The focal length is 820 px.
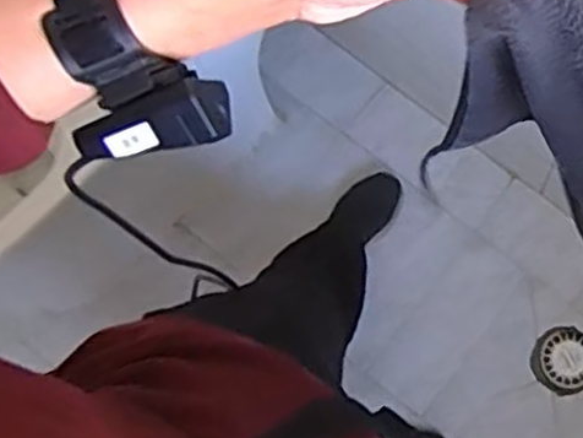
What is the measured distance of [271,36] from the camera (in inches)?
55.70

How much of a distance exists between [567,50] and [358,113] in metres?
1.09

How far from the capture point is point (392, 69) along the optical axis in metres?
1.45

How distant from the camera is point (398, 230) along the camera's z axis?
1.42 metres

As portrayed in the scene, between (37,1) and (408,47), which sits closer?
(37,1)

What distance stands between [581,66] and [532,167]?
0.99 metres

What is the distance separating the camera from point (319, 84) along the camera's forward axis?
4.799ft

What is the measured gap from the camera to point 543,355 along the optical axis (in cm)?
130.5

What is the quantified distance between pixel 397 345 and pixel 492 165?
1.117ft

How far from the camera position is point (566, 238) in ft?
4.30

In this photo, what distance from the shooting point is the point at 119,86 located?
404 millimetres

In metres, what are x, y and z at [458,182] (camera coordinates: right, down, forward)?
(0.294, -0.064, 1.409)

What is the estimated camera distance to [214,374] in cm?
51.3

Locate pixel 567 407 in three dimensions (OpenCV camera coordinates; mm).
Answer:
(440, 298, 1283)

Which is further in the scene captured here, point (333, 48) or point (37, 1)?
point (333, 48)

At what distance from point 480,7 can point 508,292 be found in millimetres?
994

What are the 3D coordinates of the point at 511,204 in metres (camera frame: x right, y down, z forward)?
(0.376, -0.024, 1.362)

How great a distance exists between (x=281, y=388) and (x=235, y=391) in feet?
0.09

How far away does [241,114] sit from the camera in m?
1.49

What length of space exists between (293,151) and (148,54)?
1.07 m
